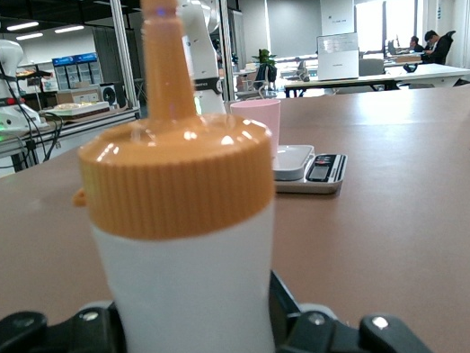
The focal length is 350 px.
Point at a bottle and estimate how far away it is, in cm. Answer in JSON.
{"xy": [176, 195], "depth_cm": 8.9}
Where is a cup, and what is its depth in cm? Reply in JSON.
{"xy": [261, 110], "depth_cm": 49.4}
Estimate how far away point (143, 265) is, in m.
0.097
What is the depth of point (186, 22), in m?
1.008
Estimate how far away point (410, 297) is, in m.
0.257
